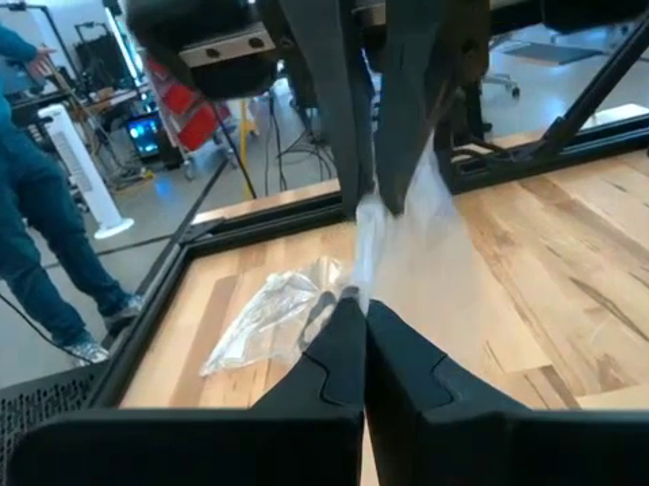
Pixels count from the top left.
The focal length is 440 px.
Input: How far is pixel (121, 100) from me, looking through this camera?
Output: 393cm
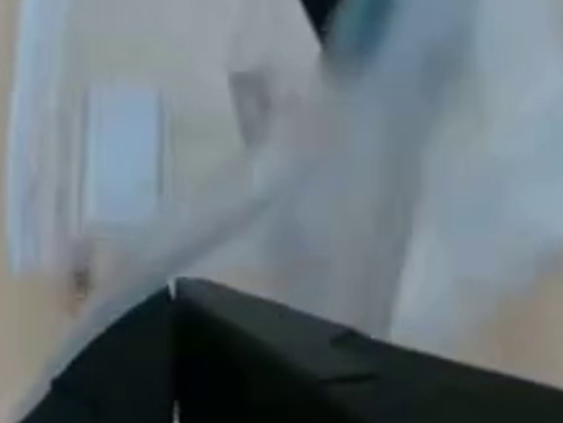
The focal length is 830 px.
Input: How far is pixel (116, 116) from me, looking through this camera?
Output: 24cm
